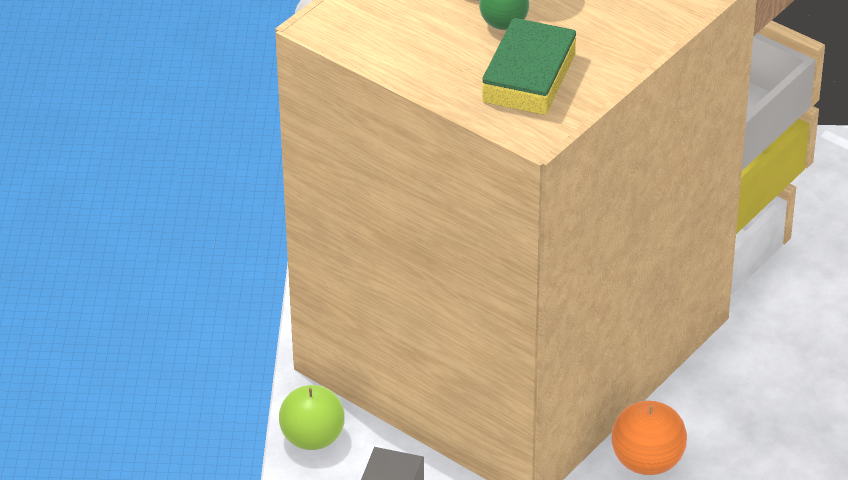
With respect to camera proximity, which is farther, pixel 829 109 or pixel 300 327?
pixel 829 109

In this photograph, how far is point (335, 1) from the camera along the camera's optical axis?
2.59 meters

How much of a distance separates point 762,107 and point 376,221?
412mm

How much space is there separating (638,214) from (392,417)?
1.108 ft

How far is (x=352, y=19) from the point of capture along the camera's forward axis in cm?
257.0

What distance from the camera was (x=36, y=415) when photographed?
369.5 centimetres

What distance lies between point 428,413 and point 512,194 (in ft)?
1.12

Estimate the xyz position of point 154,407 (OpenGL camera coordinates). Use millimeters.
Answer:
(-345, -214, -3704)

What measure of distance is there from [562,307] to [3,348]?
4.576 feet

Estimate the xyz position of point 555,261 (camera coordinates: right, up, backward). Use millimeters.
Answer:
(114, -19, -2515)

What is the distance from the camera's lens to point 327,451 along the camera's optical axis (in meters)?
2.76

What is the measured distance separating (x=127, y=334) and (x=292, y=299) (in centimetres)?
106.4

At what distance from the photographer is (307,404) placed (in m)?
2.73

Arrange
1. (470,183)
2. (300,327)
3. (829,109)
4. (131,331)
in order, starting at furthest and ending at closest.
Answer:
(131,331)
(829,109)
(300,327)
(470,183)

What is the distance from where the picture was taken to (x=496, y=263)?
2.54 m

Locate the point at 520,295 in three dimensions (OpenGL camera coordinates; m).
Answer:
(0.085, -0.049, -2.538)

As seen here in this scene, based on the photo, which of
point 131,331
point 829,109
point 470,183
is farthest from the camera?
point 131,331

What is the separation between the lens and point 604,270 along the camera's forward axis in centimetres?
260.4

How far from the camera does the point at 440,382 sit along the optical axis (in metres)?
2.69

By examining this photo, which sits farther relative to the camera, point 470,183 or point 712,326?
point 712,326

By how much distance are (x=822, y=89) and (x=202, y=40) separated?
3.983 feet

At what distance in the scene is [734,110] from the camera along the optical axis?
2.68 m
